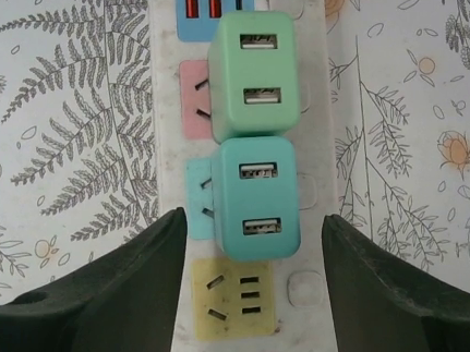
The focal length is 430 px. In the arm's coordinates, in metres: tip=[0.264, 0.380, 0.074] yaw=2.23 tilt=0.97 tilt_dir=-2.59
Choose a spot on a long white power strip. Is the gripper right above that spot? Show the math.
Long white power strip: pixel (282, 339)
Where the gripper would land: (253, 222)
Error right in the image ≈ 0.017 m
Error up in the image ≈ -0.051 m
Image right, in the arm's axes = (cos(yaw), sin(yaw)) = (cos(2.23), sin(2.23)) = (-0.612, 0.790)
Image up, in the arm's axes = (-sin(yaw), cos(yaw)) = (-0.790, -0.612)
Move = error right × image right + error up × image up = 0.017 × (-0.612, 0.790) + (-0.051) × (-0.790, -0.612) = (0.030, 0.045) m
Goal = tip + move = (0.264, 0.380) + (0.030, 0.045) = (0.294, 0.425) m
Length of the move = √(0.030² + 0.045²) = 0.054 m
Lined up (within 0.02 m)? 0.054 ≥ 0.02, so no
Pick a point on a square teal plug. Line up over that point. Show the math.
Square teal plug: pixel (251, 196)
Where the gripper would land: (253, 222)
Error right in the image ≈ -0.003 m
Error up in the image ≈ 0.009 m
Image right, in the arm's axes = (cos(yaw), sin(yaw)) = (cos(2.23), sin(2.23)) = (-0.612, 0.790)
Image up, in the arm's axes = (-sin(yaw), cos(yaw)) = (-0.790, -0.612)
Move = error right × image right + error up × image up = -0.003 × (-0.612, 0.790) + 0.009 × (-0.790, -0.612) = (-0.005, -0.008) m
Goal = tip + move = (0.264, 0.380) + (-0.005, -0.008) = (0.259, 0.372) m
Length of the move = √((-0.005)² + (-0.008)²) = 0.009 m
Lined up before the move (within 0.02 m)? 0.009 < 0.02, so yes
